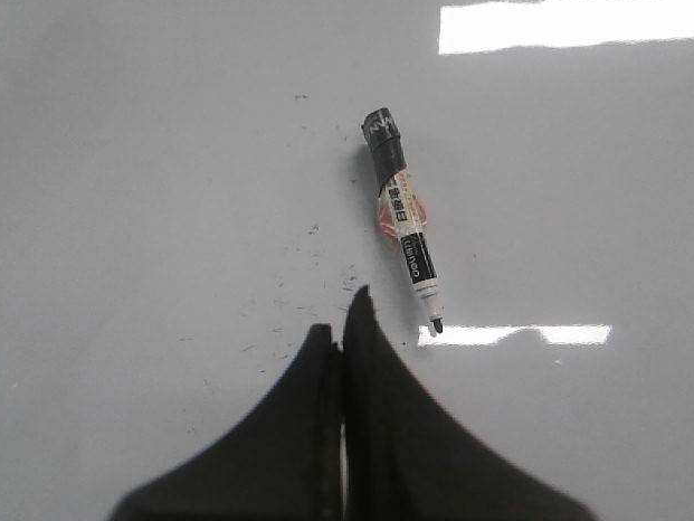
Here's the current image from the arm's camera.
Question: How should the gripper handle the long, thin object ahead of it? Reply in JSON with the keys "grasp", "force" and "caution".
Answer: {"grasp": "close across the narrow width of the barrel, near the middle", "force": "gentle but firm", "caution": "keep the exposed tip from touching the gripper or marking the surface"}

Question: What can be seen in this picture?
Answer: An uncapped black-and-white marker lies over a reddish round patch on a pale, glossy, smudged surface, with the dark gripper pointing in from the bottom.

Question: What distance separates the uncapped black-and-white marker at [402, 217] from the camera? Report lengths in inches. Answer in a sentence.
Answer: I'd say 12.6 in.

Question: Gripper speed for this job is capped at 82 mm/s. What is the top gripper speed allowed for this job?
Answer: 82 mm/s

